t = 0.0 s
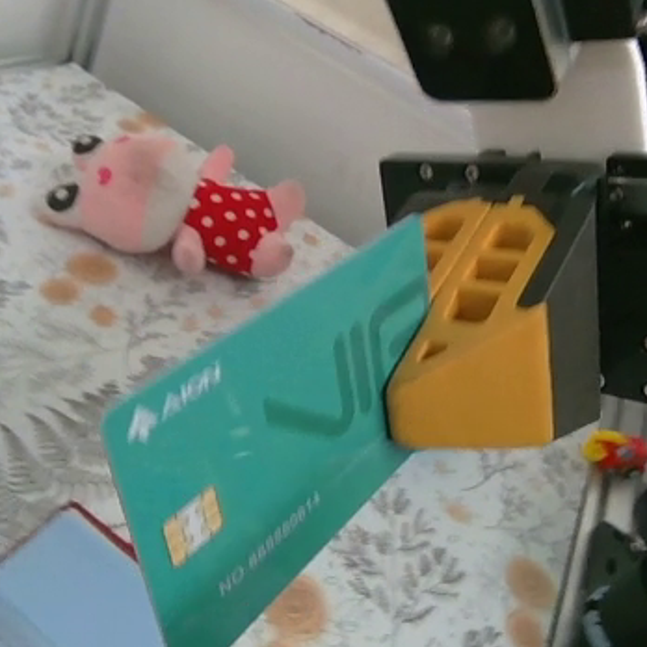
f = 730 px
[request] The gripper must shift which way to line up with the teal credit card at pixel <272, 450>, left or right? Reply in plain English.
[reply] Confirmed: left.
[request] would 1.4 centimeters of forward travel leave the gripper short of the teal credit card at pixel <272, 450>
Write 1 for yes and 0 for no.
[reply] 1
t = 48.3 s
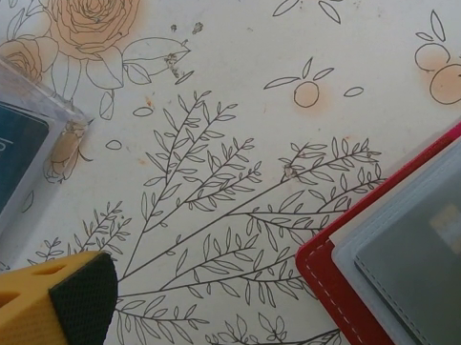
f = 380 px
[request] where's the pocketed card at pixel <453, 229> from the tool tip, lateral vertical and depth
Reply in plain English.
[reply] Shift 4.2 centimeters right, 0.5 centimeters up and 0.9 centimeters forward.
